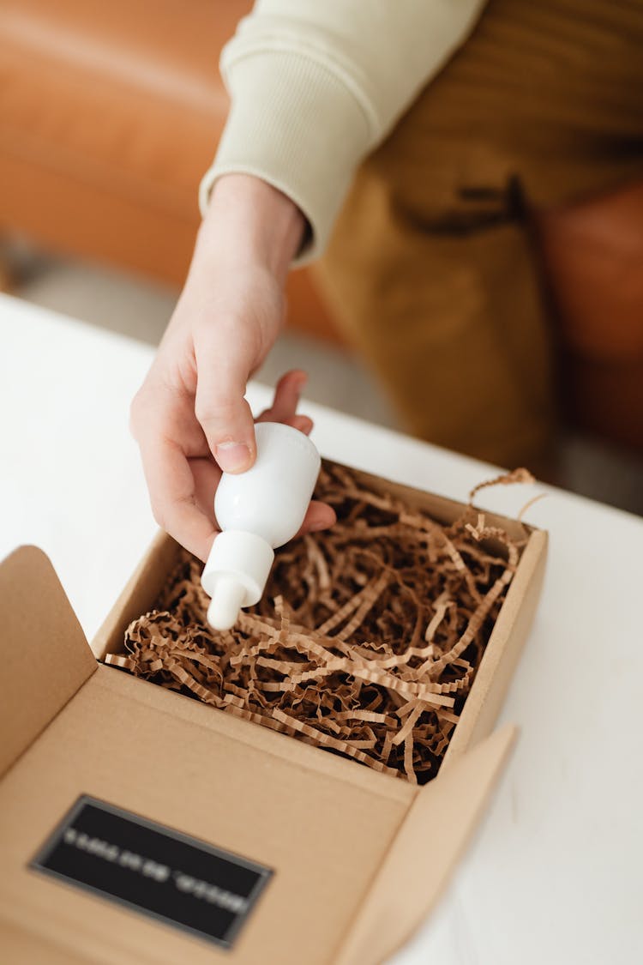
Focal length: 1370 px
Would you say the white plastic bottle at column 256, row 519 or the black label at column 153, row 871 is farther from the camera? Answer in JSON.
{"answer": "white plastic bottle"}
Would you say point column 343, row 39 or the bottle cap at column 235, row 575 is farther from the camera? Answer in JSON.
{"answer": "point column 343, row 39"}
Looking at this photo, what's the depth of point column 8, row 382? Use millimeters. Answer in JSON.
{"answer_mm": 777}
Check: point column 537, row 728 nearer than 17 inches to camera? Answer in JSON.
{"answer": false}
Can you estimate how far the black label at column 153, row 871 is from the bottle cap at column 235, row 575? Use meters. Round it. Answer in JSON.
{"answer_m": 0.12}
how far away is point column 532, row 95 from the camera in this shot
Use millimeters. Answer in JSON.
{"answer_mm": 840}
